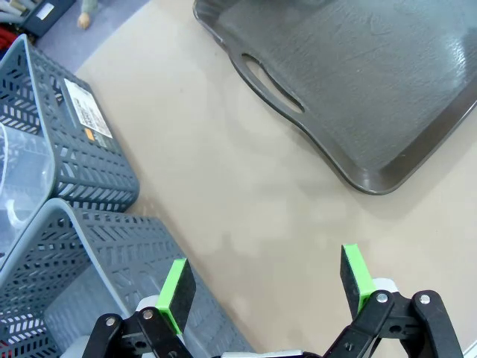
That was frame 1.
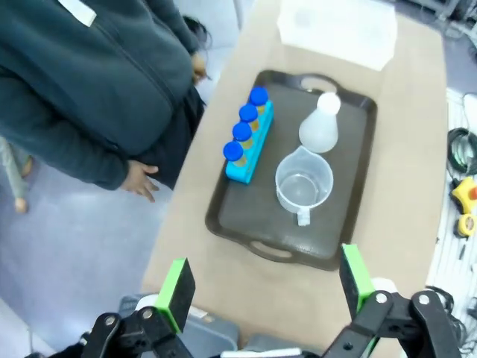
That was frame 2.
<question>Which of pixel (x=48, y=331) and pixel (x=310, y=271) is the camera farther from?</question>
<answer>Pixel (x=48, y=331).</answer>
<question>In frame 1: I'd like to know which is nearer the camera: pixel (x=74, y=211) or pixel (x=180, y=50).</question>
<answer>Pixel (x=74, y=211).</answer>
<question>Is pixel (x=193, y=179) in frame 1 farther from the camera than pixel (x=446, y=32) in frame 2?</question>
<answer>No.</answer>
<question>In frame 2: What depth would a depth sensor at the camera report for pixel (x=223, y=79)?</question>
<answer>Approx. 63.1cm.</answer>
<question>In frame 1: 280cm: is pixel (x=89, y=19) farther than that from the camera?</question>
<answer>No.</answer>
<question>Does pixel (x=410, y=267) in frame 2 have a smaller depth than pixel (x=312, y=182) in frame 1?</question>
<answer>No.</answer>
